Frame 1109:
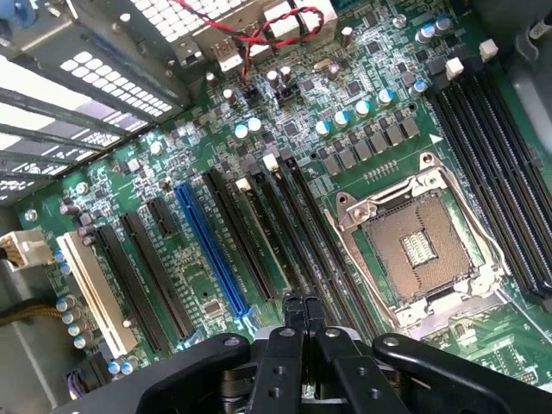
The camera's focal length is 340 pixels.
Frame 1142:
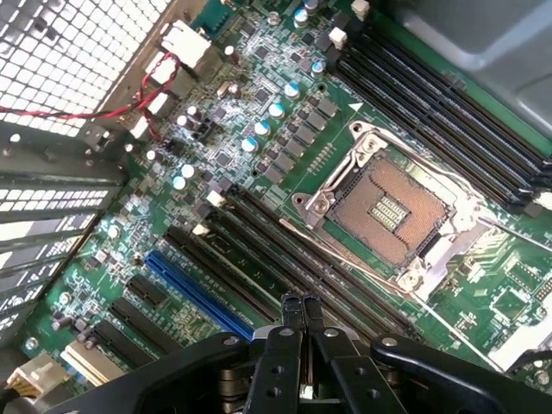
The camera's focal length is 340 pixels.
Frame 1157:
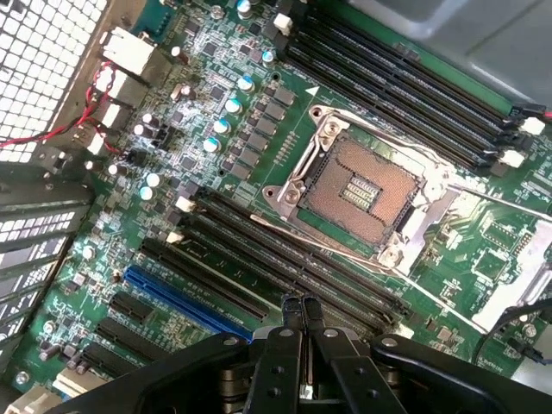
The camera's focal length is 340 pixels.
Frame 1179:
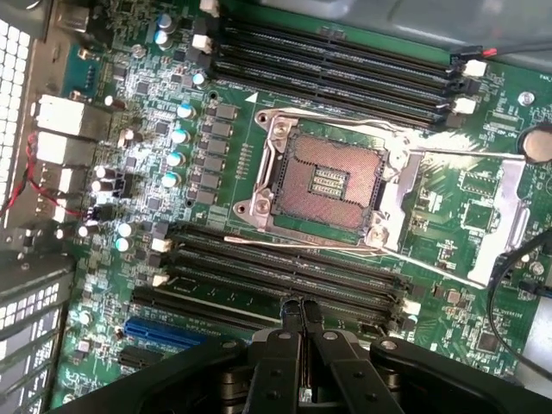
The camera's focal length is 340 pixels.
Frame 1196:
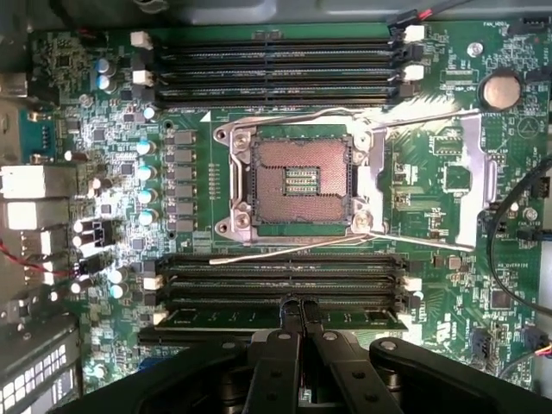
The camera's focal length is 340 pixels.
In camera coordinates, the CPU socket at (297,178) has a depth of 20.0cm.
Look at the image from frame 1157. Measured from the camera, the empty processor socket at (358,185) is 20.5cm away.
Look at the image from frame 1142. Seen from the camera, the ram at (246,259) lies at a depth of 21.0cm.
